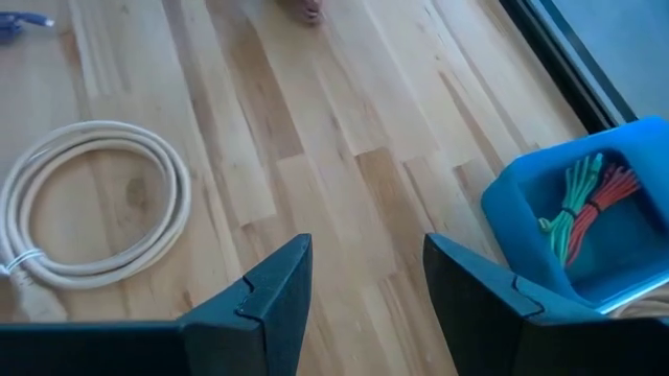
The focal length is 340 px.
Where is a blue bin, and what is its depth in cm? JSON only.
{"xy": [619, 269], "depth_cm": 32.0}
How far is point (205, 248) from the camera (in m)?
0.29
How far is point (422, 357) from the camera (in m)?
0.28
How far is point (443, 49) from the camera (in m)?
0.41
